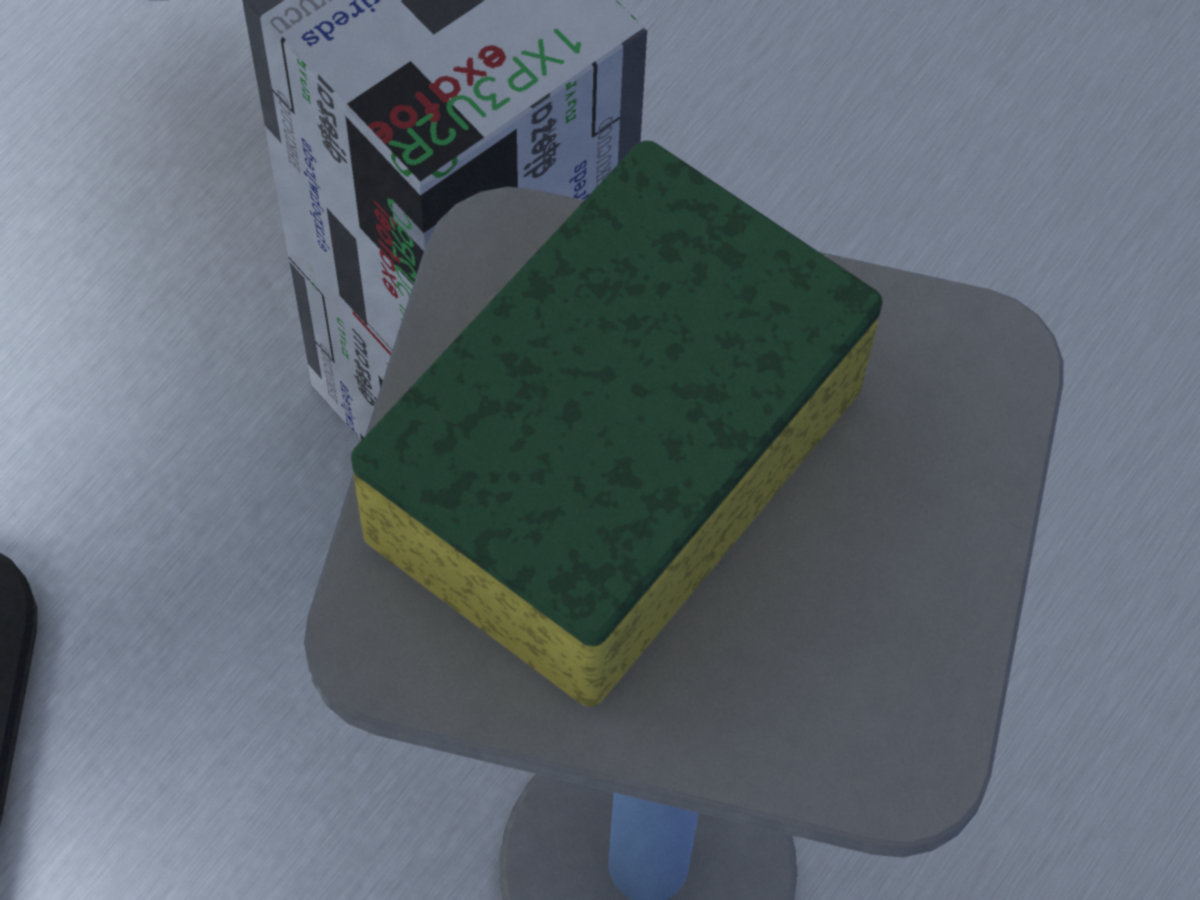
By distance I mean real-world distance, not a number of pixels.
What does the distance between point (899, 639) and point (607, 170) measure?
214 mm

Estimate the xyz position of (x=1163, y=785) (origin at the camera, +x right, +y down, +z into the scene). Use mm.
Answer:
(170, 101, 762)

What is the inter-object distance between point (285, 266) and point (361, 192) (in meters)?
0.195

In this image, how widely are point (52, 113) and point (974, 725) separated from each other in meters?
0.482

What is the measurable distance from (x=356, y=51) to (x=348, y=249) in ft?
0.259

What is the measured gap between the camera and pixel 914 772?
485 mm

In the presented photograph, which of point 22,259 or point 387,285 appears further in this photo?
point 22,259

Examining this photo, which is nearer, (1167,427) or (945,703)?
(945,703)

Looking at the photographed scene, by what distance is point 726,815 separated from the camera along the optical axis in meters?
0.485

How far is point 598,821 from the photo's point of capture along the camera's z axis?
2.445 ft

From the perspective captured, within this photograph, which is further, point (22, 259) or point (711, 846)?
point (22, 259)

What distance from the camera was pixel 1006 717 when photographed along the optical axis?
771 millimetres

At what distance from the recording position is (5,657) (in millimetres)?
762

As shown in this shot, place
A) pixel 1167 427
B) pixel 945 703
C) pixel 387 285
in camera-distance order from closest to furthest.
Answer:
pixel 945 703 → pixel 387 285 → pixel 1167 427

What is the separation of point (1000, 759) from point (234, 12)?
368 millimetres

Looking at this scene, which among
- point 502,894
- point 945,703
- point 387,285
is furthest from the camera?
point 502,894

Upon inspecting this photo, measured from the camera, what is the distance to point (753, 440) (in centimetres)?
47.2

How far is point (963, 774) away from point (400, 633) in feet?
0.369

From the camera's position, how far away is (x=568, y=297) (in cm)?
48.5

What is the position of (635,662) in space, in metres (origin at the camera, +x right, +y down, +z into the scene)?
(0.007, 0.042, 0.494)

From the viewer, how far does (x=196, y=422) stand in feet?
2.654

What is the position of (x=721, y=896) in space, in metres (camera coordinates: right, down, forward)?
(0.035, 0.130, 0.736)

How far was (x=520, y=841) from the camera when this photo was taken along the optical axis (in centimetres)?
74.2
